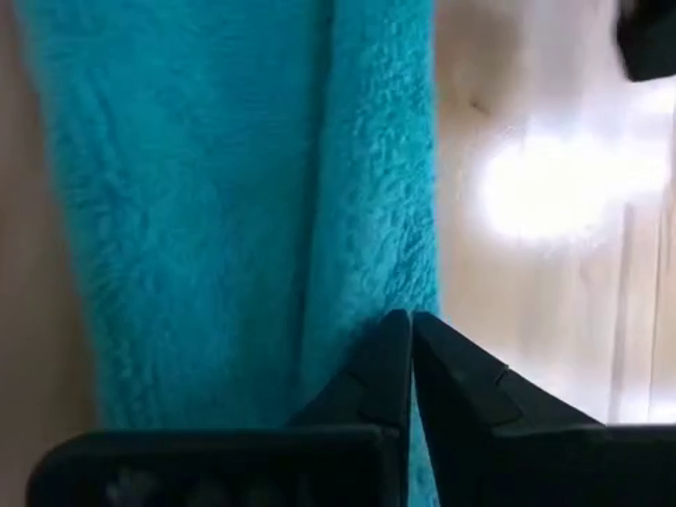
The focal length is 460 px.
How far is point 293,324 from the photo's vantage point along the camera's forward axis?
0.108m

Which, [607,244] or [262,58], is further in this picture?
[607,244]

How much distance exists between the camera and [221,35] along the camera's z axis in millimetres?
105

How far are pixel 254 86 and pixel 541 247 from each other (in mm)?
120

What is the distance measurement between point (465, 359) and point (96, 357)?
0.068 m

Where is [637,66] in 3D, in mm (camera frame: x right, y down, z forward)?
(106, -66, 151)

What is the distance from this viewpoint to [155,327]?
0.304 ft

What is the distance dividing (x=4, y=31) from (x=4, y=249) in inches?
1.47

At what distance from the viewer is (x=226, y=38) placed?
10.5cm

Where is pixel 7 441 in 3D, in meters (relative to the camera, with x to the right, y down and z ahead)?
(-0.056, 0.032, 0.082)

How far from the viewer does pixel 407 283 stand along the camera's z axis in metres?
0.114

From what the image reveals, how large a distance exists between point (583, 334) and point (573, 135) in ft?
0.279

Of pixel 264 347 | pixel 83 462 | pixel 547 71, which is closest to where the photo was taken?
pixel 83 462

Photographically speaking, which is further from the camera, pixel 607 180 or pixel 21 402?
pixel 607 180

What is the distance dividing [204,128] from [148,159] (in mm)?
14

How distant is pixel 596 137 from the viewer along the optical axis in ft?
0.656

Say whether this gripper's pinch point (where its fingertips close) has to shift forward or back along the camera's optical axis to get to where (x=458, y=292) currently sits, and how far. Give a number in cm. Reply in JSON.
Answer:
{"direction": "forward", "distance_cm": 3.4}

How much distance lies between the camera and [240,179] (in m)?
0.105

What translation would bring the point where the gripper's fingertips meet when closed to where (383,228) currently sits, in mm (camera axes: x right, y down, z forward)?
(-9, -24, 4)

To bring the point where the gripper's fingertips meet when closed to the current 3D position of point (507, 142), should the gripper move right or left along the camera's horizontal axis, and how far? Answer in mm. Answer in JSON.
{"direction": "right", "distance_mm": 41}

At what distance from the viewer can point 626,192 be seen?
0.702 ft

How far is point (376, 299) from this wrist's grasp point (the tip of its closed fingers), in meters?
0.013

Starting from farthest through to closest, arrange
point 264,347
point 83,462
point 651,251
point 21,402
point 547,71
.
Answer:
point 651,251, point 547,71, point 264,347, point 21,402, point 83,462

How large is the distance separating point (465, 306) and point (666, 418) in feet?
0.565

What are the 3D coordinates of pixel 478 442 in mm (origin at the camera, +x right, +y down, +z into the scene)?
(19, 26, 60)

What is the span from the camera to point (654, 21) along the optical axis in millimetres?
138

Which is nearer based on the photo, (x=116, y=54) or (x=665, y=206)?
(x=116, y=54)
